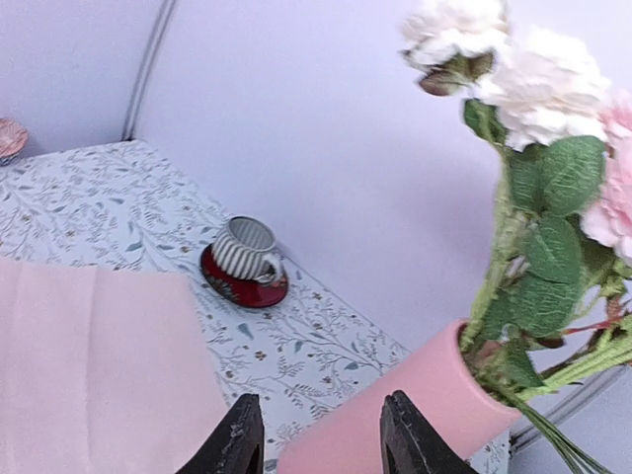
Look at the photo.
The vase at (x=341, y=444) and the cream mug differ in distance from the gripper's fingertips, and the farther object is the cream mug.
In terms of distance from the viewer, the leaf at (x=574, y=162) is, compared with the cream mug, closer.
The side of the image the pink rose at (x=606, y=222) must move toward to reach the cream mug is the left.
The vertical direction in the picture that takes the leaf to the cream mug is down.
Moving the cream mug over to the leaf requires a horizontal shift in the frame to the right.
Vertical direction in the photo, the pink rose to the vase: down.
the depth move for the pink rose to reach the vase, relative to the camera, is farther
